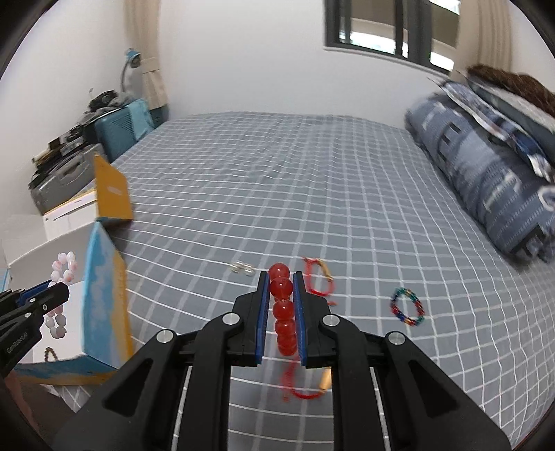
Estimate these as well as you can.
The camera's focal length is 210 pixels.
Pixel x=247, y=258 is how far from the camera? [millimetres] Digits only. 369
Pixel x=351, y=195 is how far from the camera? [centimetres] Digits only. 55.2
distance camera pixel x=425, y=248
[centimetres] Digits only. 38.1
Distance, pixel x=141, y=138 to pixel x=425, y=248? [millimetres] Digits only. 1374
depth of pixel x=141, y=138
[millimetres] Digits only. 953
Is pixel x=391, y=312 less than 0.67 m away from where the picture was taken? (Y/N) Y.
